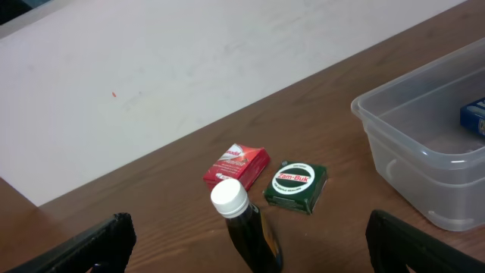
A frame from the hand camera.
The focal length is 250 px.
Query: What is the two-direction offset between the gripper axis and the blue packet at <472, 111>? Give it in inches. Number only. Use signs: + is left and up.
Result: (-10.3, -0.9)
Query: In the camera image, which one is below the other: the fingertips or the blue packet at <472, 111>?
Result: the fingertips
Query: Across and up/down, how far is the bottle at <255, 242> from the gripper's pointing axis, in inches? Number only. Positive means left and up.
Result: (-0.4, -4.4)
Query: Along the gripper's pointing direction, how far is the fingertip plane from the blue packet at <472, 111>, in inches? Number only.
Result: 7.6
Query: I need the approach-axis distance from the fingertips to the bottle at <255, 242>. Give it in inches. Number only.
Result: 3.4
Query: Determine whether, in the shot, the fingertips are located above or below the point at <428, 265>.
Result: above
